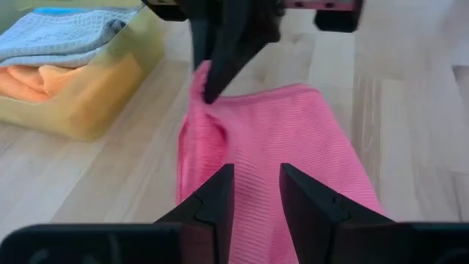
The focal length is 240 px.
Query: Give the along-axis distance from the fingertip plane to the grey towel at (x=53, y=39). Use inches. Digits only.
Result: 7
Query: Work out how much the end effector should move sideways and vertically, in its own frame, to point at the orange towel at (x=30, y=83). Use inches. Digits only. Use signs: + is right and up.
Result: -9, 1
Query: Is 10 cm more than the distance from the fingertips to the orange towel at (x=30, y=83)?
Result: No.
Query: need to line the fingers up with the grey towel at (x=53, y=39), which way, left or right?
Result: left
